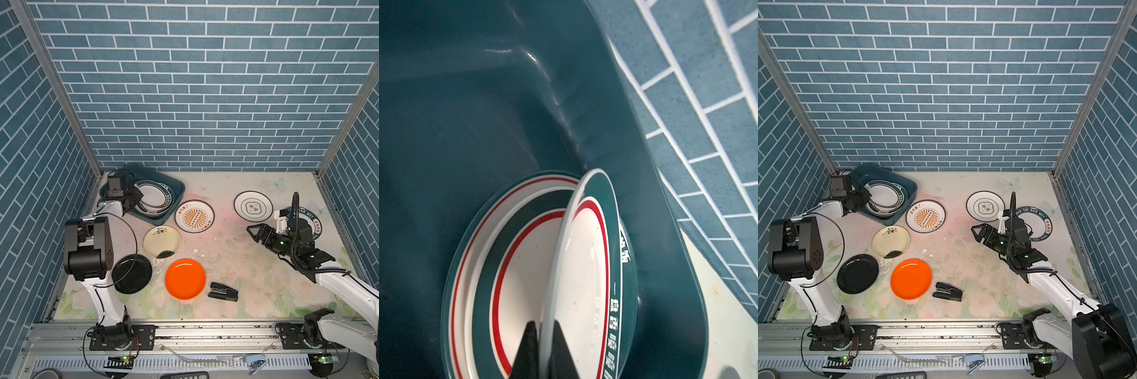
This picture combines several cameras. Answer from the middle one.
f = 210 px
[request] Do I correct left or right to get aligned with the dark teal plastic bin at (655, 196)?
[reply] right
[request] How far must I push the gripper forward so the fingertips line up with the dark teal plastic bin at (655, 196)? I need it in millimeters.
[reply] 126
